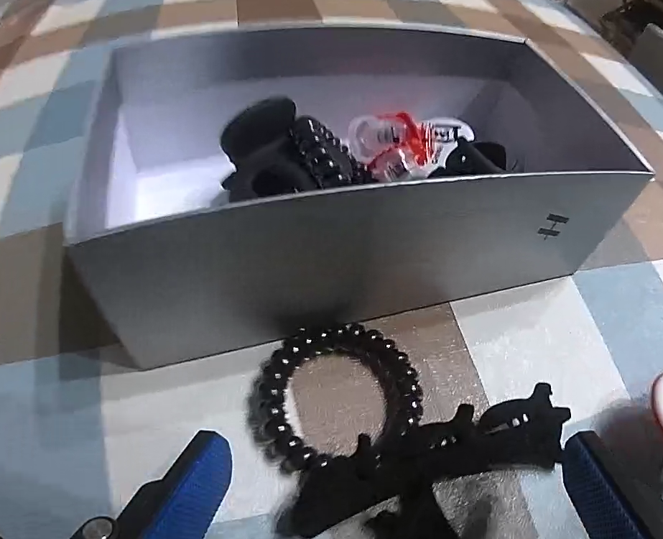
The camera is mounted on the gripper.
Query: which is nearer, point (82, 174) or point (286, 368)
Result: point (82, 174)
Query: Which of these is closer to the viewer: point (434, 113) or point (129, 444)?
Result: point (129, 444)
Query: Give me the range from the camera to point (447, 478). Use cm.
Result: approximately 11.9 cm
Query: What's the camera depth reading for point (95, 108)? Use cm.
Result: approximately 11.3 cm
